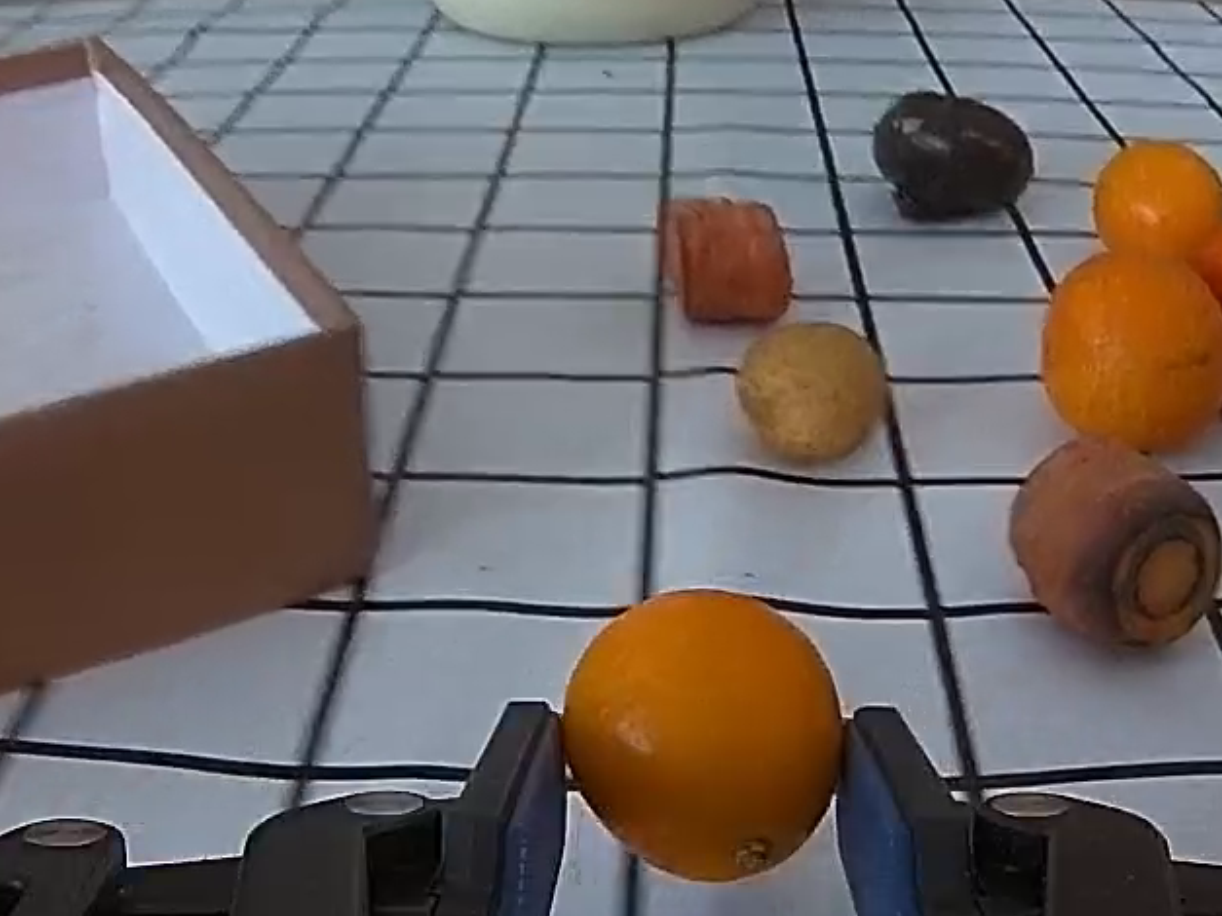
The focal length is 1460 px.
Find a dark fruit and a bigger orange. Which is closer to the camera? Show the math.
Dark fruit: at (950, 158), depth ≈ 36.7 cm
Bigger orange: at (700, 712), depth ≈ 14.0 cm
Comparison: 14.0 < 36.7
Answer: bigger orange
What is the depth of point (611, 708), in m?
0.143
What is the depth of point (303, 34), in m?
0.548
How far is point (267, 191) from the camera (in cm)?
39.8
